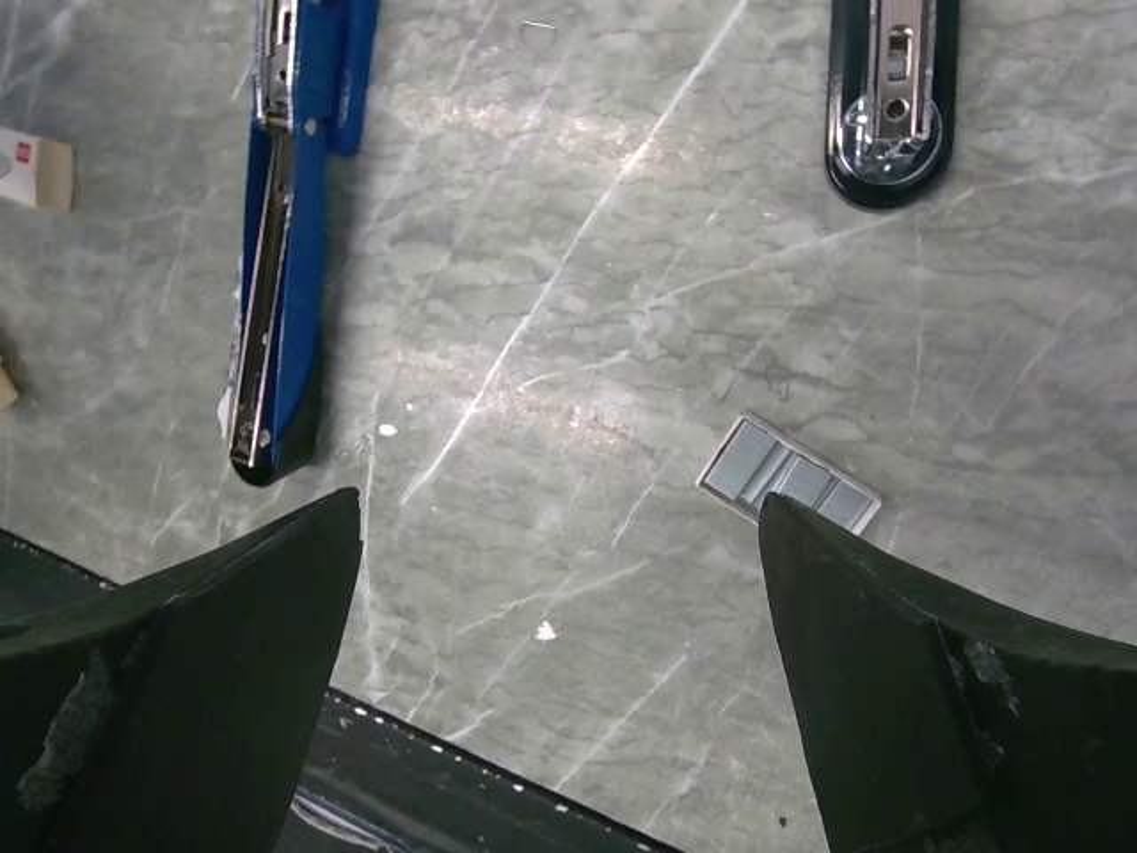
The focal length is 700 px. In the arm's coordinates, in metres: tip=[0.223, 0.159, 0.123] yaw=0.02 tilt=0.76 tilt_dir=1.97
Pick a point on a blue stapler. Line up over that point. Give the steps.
Blue stapler: pixel (313, 43)
Going straight down, the gripper lands at: (675, 420)
Gap right in the picture ≈ -0.127 m
Gap up in the picture ≈ 0.134 m
Picture right, in the arm's axes = (cos(yaw), sin(yaw)) = (cos(0.02), sin(0.02)) = (1.000, 0.020)
Picture up, in the arm's axes = (-sin(yaw), cos(yaw)) = (-0.020, 1.000)
Move = gap right · picture right + gap up · picture up = -0.127 · (1.000, 0.020) + 0.134 · (-0.020, 1.000) = (-0.130, 0.131) m
New position = tip + move = (0.223, 0.159) + (-0.130, 0.131) = (0.093, 0.290) m
Distance to move = √((-0.130)² + 0.131²) = 0.185 m
Already lined up (within 0.02 m)? 0.185 ≥ 0.02, so no
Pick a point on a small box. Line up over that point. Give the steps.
Small box: pixel (38, 167)
Going straight down, the gripper lands at: (675, 420)
Gap right in the picture ≈ -0.283 m
Gap up in the picture ≈ 0.101 m
Picture right, in the arm's axes = (cos(yaw), sin(yaw)) = (cos(0.02), sin(0.02)) = (1.000, 0.020)
Picture up, in the arm's axes = (-sin(yaw), cos(yaw)) = (-0.020, 1.000)
Move = gap right · picture right + gap up · picture up = -0.283 · (1.000, 0.020) + 0.101 · (-0.020, 1.000) = (-0.285, 0.095) m
New position = tip + move = (0.223, 0.159) + (-0.285, 0.095) = (-0.062, 0.254) m
Distance to move = √((-0.285)² + 0.095²) = 0.300 m
Already lined up (within 0.02 m)? 0.300 ≥ 0.02, so no
